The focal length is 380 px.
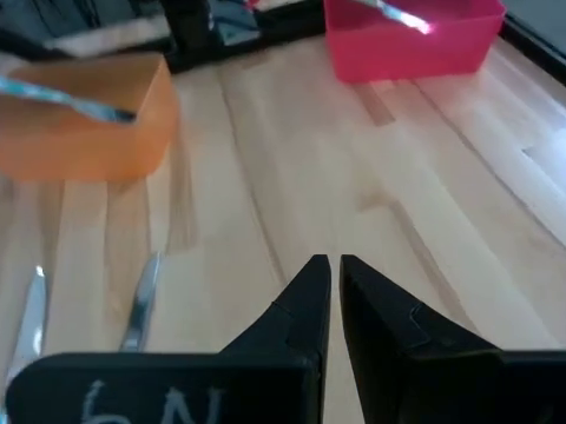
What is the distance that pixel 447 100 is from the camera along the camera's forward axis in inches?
15.88

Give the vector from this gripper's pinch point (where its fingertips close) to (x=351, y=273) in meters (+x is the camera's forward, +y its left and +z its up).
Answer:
(-0.018, 0.000, 0.003)

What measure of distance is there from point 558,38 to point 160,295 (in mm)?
2232

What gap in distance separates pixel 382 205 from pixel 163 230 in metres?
0.198

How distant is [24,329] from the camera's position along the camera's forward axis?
1.029 feet

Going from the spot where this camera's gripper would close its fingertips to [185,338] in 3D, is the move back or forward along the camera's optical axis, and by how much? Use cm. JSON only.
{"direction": "forward", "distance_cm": 18.0}

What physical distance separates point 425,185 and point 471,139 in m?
0.077

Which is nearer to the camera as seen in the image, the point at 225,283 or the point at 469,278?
the point at 469,278

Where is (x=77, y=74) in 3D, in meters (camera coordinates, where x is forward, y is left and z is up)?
(0.448, 0.236, 0.158)

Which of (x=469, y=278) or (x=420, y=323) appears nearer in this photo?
(x=420, y=323)

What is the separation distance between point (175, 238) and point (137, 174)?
9.7 centimetres

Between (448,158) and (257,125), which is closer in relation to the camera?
(448,158)

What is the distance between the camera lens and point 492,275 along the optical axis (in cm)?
28.0

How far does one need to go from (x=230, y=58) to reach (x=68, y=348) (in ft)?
1.283

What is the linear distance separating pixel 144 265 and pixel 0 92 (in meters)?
0.270

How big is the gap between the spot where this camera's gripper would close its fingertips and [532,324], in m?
0.222

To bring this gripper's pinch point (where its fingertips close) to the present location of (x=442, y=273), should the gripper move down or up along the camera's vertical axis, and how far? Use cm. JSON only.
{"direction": "down", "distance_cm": 3.0}

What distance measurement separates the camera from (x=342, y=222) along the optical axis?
0.330 metres

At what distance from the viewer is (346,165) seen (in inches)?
14.52

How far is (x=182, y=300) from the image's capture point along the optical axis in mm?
308

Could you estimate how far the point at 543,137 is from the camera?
0.353 metres

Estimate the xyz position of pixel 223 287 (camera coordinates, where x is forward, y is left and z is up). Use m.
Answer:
(0.310, 0.047, -0.061)

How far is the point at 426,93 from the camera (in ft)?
1.363

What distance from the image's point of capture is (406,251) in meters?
0.304

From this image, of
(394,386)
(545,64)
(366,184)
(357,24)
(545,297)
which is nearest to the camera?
(394,386)

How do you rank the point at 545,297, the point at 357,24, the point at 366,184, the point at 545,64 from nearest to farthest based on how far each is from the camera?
1. the point at 545,297
2. the point at 366,184
3. the point at 545,64
4. the point at 357,24

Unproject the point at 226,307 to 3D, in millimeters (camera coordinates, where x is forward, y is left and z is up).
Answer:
(298, 43, -74)
